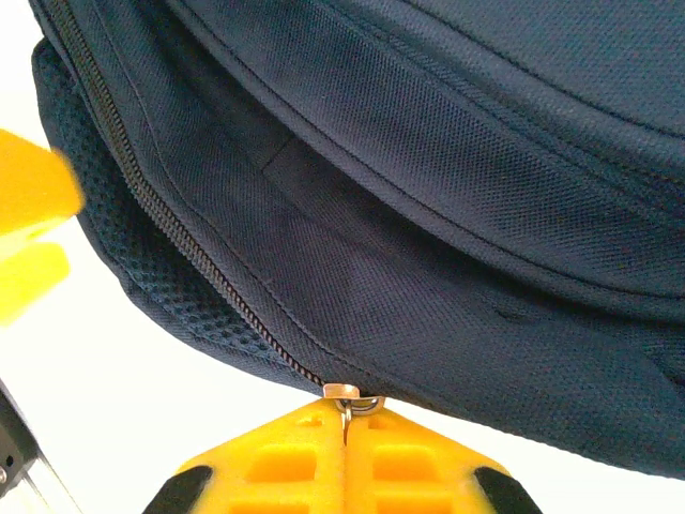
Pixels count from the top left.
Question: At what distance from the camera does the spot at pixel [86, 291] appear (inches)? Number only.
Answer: 9.5

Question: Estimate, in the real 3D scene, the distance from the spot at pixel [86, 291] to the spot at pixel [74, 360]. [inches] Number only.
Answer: 1.9

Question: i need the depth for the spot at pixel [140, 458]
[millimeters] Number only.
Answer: 245

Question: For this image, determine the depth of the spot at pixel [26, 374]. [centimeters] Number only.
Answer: 27.9

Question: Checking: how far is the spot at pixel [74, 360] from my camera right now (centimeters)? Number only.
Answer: 25.6

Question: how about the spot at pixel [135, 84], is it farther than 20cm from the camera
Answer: no

